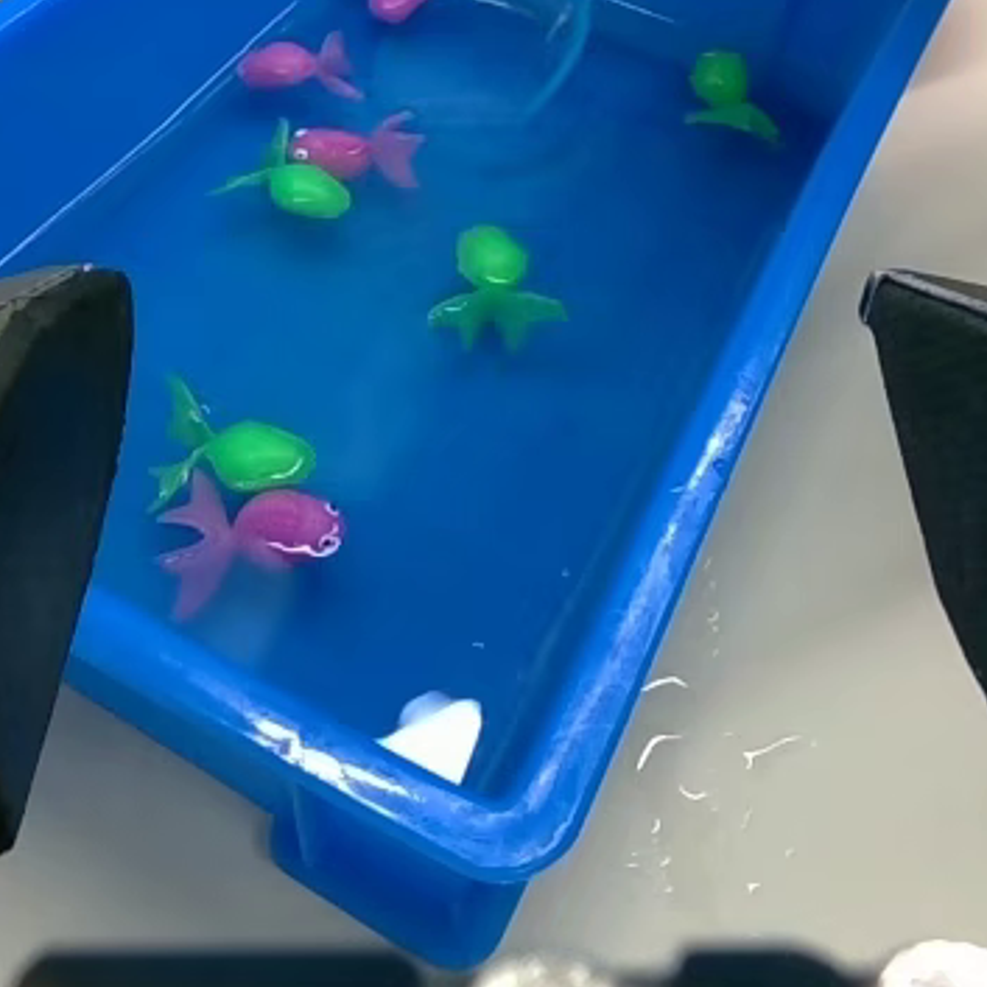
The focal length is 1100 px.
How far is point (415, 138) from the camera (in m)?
0.333
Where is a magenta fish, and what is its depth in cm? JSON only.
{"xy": [345, 155], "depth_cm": 31.7}
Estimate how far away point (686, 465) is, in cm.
19.2
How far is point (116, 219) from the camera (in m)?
0.290
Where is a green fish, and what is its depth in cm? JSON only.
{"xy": [255, 457], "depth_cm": 23.7}
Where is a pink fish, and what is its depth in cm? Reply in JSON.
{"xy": [289, 527], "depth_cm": 22.9}
